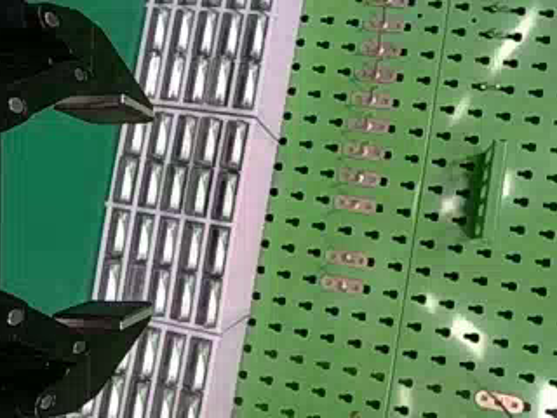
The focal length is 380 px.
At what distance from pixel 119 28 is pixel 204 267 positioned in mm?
383

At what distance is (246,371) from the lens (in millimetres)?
717

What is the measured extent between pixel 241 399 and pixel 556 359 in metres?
0.563

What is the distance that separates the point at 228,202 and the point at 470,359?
19.24 inches

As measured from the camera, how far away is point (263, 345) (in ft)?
2.301

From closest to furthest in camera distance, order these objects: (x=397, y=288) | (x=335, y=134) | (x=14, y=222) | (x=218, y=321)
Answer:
(x=14, y=222) < (x=218, y=321) < (x=397, y=288) < (x=335, y=134)

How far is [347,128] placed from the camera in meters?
0.698

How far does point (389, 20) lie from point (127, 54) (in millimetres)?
468

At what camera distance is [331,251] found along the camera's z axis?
2.254ft

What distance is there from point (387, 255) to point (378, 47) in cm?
39.0

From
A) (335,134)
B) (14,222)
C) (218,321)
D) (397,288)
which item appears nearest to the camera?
(14,222)

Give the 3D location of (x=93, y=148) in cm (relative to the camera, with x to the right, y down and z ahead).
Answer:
(-27.1, -8.9, 58.1)

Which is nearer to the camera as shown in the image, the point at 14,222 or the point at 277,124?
the point at 14,222

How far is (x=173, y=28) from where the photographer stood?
62.2 cm

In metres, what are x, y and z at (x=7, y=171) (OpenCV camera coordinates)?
(-0.310, -0.043, 0.461)

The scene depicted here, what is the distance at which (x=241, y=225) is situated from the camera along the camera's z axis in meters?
0.592

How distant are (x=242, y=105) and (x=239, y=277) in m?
0.274

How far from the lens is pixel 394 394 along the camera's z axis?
642mm

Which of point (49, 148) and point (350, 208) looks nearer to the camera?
point (49, 148)

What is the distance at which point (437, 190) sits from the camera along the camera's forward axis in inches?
26.19

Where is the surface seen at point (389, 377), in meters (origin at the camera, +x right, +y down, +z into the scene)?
(0.196, 0.298, 0.646)

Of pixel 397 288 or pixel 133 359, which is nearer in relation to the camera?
pixel 133 359

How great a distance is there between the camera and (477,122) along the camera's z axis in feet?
2.114
